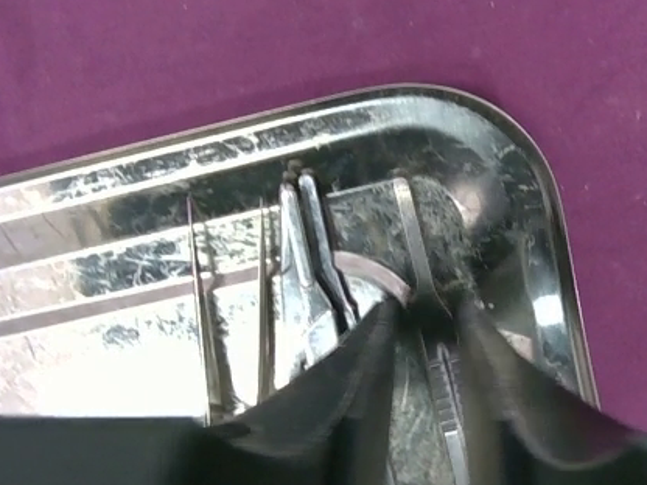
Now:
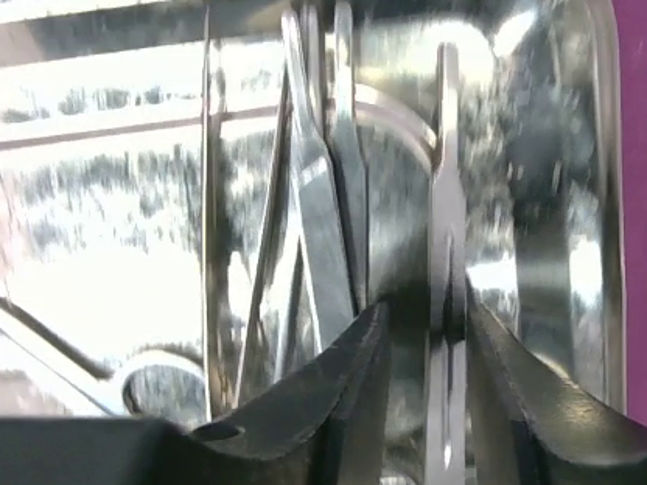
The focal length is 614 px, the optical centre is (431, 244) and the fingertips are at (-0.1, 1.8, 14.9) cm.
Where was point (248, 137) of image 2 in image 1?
[237, 298]
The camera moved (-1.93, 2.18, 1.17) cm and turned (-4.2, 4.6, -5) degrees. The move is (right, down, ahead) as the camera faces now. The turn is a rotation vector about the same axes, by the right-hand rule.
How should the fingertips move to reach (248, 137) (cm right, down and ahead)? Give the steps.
Match in image 1: (237, 298)
Lens distortion: small
With the camera's turn undone = (237, 298) rotated by (4.2, -4.6, 5) degrees = (180, 234)
Shift in y = 234 - 137 = 97 px
Pixels from centre = 234 - 244 = -10 px
Depth = (focal length * move down - pixels from centre * move ahead) / shift = (614 * 2.18 - (-10) * 1.17) / 97 = (1338.52 - (-11.7)) / 97 = 1350.22 / 97 = 13.9 cm
Right of the camera = (x - centre x) * depth / focal length = (248 - 431) * 13.9 / 614 = -4.1 cm
Down from the camera = (y - centre y) * depth / focal length = (137 - 244) * 13.9 / 614 = -2.4 cm
From the fingertips = (right, down, depth) - fingertips = (-4.1, -2.4, 13.9) - (-0.1, 1.8, 14.9) = (-4.0, -4.2, -1.0) cm
Would the fingertips close on that exact spot? no
